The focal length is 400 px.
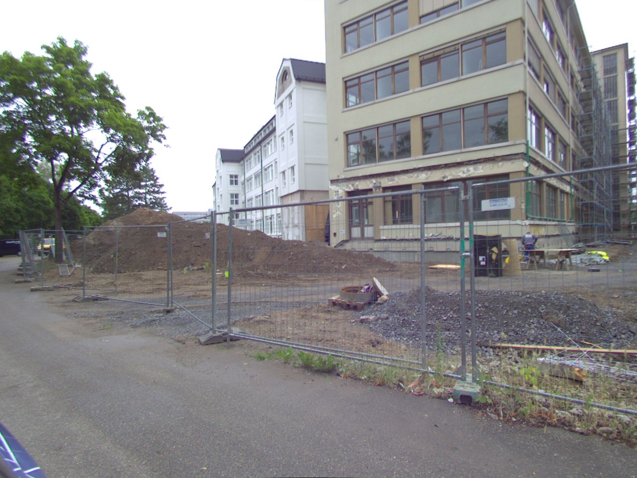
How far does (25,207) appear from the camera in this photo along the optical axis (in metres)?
58.9

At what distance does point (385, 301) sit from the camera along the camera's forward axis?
763 centimetres

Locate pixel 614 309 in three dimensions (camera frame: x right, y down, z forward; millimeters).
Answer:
(5226, 1208, 7075)

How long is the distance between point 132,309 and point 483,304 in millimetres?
8113

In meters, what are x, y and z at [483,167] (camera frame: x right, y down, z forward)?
(9.40, -3.98, 22.73)

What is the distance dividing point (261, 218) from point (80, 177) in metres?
46.1

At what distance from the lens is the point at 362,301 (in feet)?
25.8

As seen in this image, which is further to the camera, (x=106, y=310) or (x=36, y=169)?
(x=36, y=169)

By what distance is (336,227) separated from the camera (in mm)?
29375

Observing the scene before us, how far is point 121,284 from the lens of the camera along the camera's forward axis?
15107mm

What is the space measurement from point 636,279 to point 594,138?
33.0 meters

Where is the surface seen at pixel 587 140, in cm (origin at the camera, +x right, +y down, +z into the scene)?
(2591, -930, 3858)

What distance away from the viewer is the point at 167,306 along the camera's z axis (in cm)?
903

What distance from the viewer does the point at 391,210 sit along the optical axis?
88.6 ft

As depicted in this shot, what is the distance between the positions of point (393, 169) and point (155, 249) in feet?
50.6

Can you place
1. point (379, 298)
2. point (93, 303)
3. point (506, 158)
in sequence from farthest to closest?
point (506, 158)
point (93, 303)
point (379, 298)

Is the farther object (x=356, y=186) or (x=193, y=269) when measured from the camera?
(x=356, y=186)

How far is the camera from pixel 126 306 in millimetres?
9988

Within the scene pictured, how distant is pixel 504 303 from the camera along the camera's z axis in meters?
6.29

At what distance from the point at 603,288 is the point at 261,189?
6004cm

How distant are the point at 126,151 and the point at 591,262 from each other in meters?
22.2

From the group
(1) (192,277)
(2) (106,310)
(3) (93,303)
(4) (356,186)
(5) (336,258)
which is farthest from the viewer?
(4) (356,186)
